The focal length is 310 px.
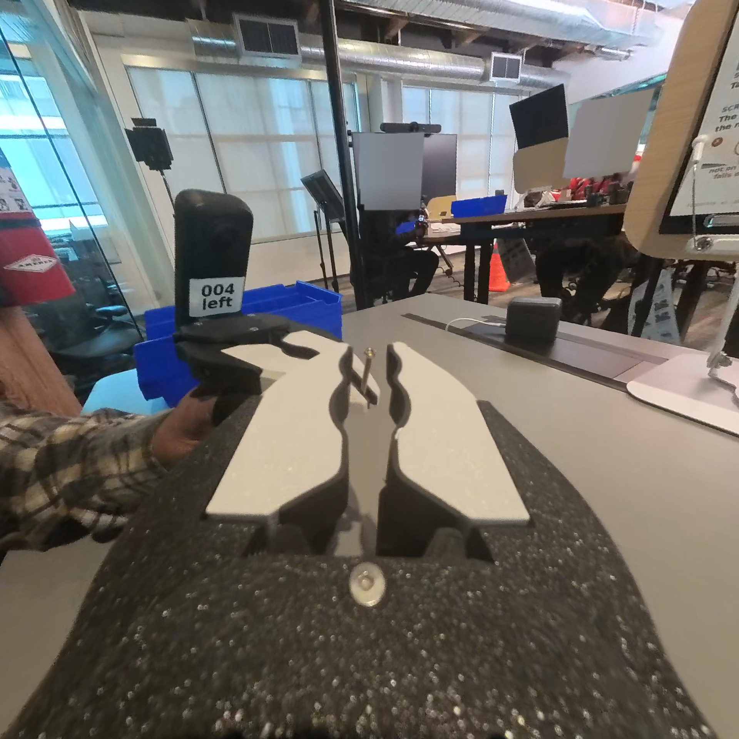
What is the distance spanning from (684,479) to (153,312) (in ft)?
2.311

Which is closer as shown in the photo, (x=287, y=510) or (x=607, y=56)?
(x=287, y=510)

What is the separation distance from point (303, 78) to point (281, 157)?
3.243 feet

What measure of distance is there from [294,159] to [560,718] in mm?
5590

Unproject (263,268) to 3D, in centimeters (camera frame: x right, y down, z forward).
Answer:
(-163.8, -154.9, 477.3)

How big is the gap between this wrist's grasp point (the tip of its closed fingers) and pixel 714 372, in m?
0.442

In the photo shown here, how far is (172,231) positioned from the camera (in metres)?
4.005

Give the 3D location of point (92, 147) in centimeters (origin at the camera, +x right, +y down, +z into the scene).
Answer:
(-289.4, -232.0, 323.6)

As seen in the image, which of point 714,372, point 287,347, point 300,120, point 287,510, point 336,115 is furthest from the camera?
point 300,120

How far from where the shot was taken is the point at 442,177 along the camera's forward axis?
4.447m

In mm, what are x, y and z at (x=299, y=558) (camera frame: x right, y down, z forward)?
(-12, 32, 52)

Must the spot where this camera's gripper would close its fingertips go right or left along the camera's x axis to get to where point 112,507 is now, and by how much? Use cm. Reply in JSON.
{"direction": "left", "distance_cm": 21.1}

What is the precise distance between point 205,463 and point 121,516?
276 mm

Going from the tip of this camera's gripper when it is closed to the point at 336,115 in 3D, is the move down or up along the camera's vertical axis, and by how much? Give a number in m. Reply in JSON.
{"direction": "up", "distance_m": 0.895}

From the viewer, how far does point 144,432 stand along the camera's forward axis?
236 mm

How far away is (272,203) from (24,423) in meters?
5.121

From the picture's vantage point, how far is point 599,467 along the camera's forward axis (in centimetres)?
26.3

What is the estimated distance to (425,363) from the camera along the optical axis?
0.112 metres

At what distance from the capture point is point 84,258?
293.7 centimetres

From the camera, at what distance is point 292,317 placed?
45.1cm

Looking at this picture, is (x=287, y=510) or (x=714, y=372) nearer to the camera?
(x=287, y=510)

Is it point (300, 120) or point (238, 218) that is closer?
point (238, 218)

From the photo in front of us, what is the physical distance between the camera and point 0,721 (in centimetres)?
15.9

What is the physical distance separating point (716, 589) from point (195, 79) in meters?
5.568

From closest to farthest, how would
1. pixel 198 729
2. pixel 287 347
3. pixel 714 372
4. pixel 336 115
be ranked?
pixel 198 729
pixel 287 347
pixel 714 372
pixel 336 115

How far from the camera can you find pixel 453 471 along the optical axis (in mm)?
72

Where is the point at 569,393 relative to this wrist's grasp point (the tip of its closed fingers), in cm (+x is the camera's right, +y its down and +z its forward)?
(23.4, 3.7, 21.8)
